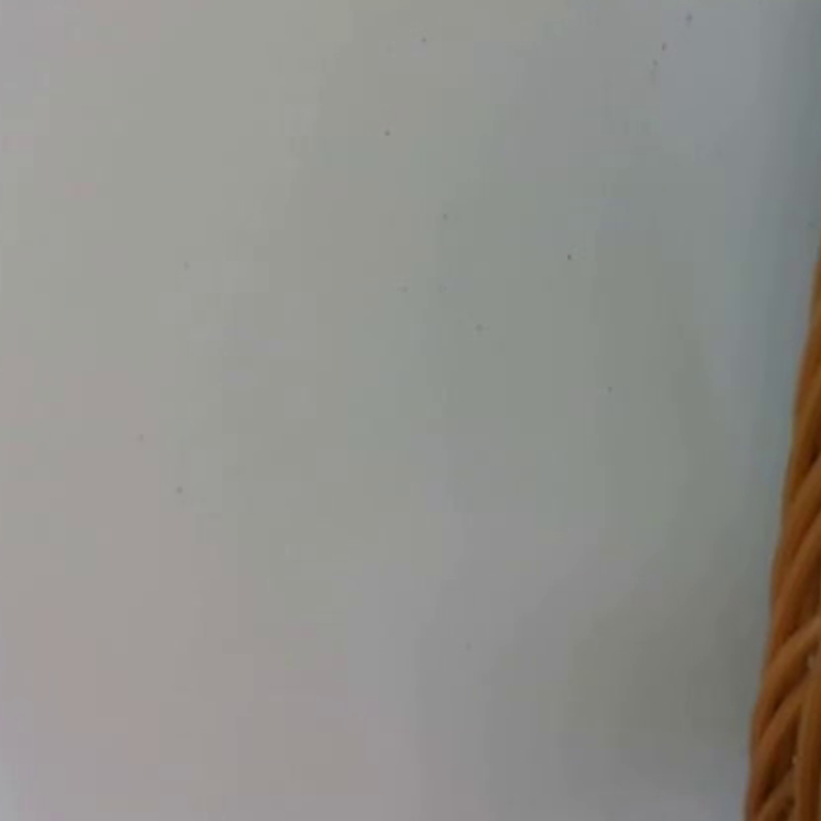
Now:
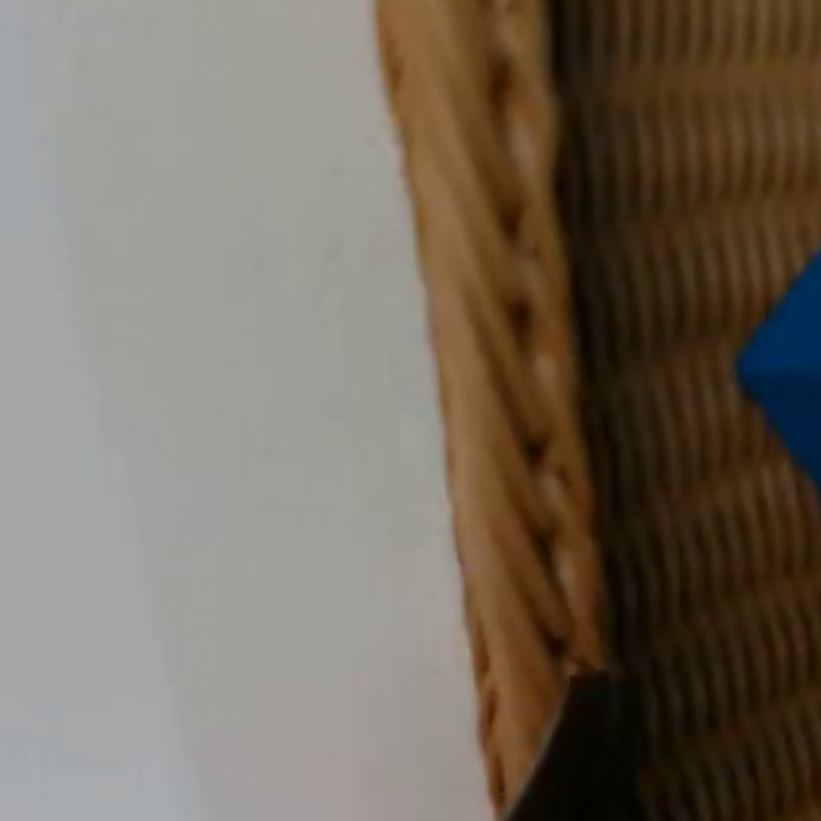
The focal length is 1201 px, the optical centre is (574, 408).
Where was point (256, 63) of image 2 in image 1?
out of view
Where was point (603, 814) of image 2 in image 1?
on the gripper
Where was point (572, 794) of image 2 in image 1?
on the gripper
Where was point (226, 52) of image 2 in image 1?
out of view
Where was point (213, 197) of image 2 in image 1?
out of view
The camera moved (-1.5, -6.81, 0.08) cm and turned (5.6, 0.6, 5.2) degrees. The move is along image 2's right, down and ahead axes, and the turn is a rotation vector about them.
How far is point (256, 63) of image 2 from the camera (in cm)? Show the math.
Match in image 1: out of view, so can't triangulate
Depth by eye ≈ 19.5 cm
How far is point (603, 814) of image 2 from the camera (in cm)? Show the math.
Match in image 1: it moves with the camera, so can't triangulate
Depth by eye ≈ 8.6 cm
